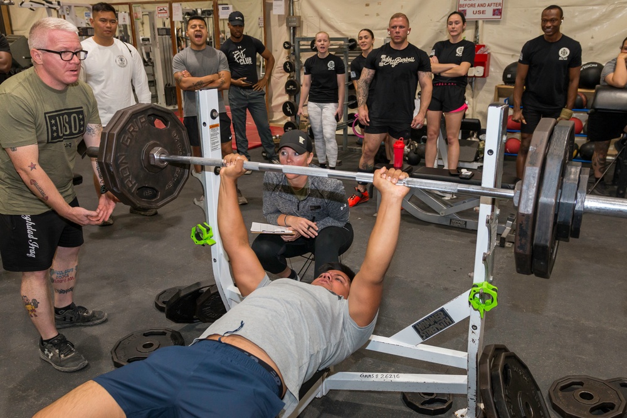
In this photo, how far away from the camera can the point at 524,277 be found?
9.05ft

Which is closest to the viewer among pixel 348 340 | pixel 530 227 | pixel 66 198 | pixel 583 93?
pixel 530 227

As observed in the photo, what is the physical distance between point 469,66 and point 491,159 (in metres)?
2.88

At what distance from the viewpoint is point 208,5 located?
6.91 m

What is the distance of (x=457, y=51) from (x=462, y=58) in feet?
0.26

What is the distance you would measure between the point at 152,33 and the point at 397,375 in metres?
6.75

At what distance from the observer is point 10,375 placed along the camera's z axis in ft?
6.64

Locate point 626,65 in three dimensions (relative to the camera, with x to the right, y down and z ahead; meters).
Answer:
(2.36, -1.08, 3.85)

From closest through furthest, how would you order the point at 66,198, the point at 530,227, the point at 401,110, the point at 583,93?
the point at 530,227
the point at 66,198
the point at 401,110
the point at 583,93

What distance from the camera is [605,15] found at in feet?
16.1

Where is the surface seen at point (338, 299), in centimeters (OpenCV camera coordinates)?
(8, 28, 160)

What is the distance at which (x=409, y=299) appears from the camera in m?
2.57

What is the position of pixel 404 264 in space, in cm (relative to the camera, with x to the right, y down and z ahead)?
(53, 32, 296)

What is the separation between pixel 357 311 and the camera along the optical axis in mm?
1549

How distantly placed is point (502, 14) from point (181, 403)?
5.34 metres

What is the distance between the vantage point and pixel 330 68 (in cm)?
468

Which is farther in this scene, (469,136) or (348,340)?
(469,136)

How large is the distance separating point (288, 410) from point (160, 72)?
273 inches

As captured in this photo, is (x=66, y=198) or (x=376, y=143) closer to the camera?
(x=66, y=198)

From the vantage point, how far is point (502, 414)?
1.31 meters

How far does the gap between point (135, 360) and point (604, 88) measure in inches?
146

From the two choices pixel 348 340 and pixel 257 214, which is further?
pixel 257 214

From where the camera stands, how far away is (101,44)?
3102mm
